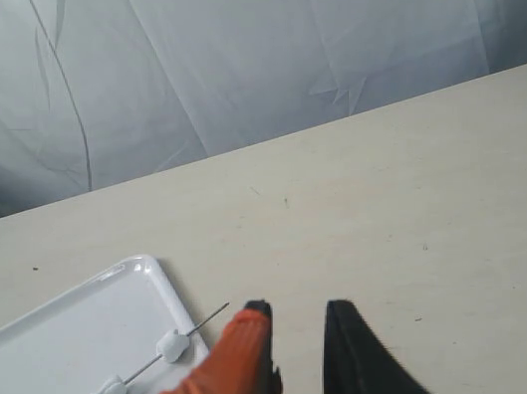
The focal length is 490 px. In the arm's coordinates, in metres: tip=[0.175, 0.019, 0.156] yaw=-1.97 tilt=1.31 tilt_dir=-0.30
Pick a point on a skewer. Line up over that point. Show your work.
Skewer: at (208, 316)
Where the gripper would land: below the picture
Gap right in the picture: about -0.146 m
Gap up in the picture: about 0.203 m
Picture right, in the arm's axes = (cos(yaw), sin(yaw)) = (cos(-1.97), sin(-1.97)) = (-0.389, -0.921)
Picture up, in the arm's axes = (-sin(yaw), cos(yaw)) = (0.921, -0.389)
Move = gap right * picture right + gap up * picture up = -0.146 * (-0.389, -0.921) + 0.203 * (0.921, -0.389) = (0.244, 0.055) m
Goal = tip + move = (0.175, 0.019) + (0.244, 0.055) = (0.419, 0.074) m
Distance to move = sqrt(0.244^2 + 0.055^2) = 0.250 m
Lined up before moving (within 0.02 m)? 0.250 >= 0.02, so no
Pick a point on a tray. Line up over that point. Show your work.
Tray: at (155, 276)
Where the gripper would land: below the picture
Gap right in the picture: about -0.209 m
Gap up in the picture: about 0.268 m
Picture right, in the arm's axes = (cos(yaw), sin(yaw)) = (cos(-1.97), sin(-1.97)) = (-0.389, -0.921)
Picture up, in the arm's axes = (-sin(yaw), cos(yaw)) = (0.921, -0.389)
Move = gap right * picture right + gap up * picture up = -0.209 * (-0.389, -0.921) + 0.268 * (0.921, -0.389) = (0.328, 0.088) m
Goal = tip + move = (0.175, 0.019) + (0.328, 0.088) = (0.503, 0.107) m
Distance to move = sqrt(0.328^2 + 0.088^2) = 0.340 m
Lined up before moving (within 0.02 m)? 0.340 >= 0.02, so no
